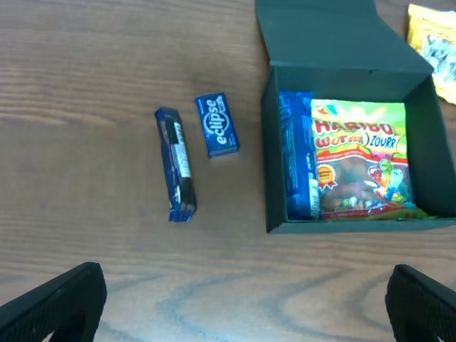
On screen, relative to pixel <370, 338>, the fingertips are higher.
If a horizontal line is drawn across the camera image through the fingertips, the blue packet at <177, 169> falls above it.
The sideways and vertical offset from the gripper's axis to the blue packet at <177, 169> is 7 centimetres left and 8 centimetres down.
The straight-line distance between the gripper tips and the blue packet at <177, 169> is 27 centimetres.
